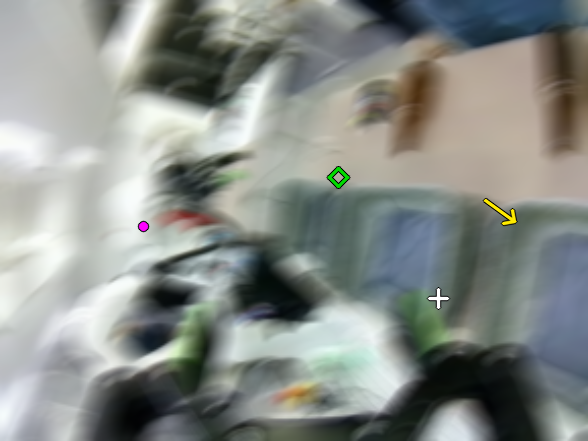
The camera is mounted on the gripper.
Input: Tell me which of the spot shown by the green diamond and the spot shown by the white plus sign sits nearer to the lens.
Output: That's the spot shown by the white plus sign.
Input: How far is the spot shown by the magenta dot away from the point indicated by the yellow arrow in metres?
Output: Roughly 0.722 meters in a straight line.
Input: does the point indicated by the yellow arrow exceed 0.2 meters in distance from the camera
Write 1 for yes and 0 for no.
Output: 1
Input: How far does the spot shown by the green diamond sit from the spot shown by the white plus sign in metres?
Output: 0.562 meters or so.
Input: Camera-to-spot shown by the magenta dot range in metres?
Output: I'd say 0.723 meters.
